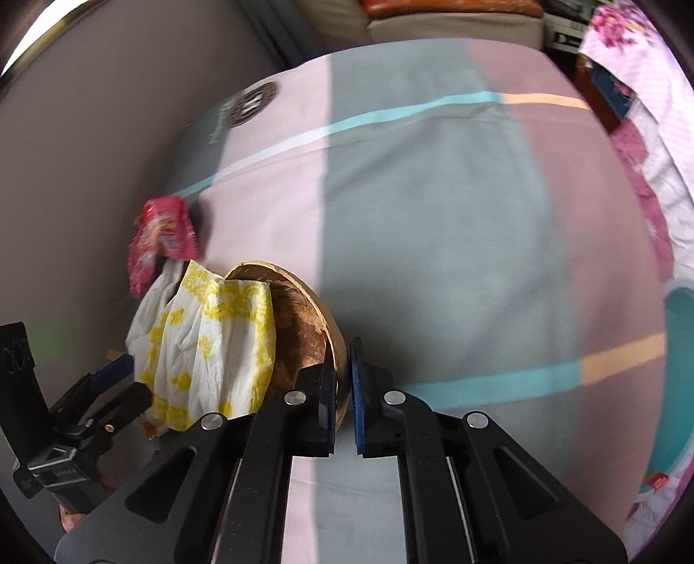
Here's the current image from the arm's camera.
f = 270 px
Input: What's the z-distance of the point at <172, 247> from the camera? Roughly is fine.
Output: 20 cm.
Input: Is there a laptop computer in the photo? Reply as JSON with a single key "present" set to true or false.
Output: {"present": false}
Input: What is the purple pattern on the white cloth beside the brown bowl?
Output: The pattern on that white cloth is yellow, not purple.
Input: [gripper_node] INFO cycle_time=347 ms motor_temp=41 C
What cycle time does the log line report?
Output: 347 ms
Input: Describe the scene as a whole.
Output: A black gripper reaches over a surface covered in fabric with broad grey-green and pink bands, crossed by teal and orange stripes. Its jaws are at the rim of a brown bowl, next to a patterned cloth and a crinkled pink packet. Along the right edge are some pink and white fabric and part of a teal container.
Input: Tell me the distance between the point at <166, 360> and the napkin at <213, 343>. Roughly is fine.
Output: 7 cm.
